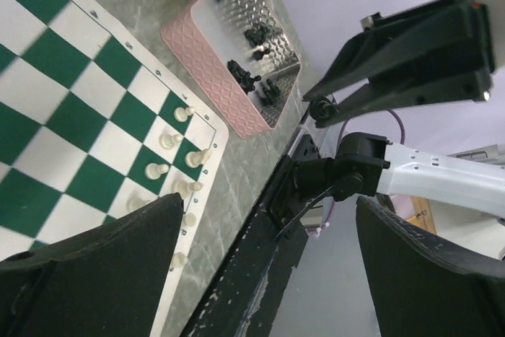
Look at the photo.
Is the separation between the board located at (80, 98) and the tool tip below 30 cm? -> yes
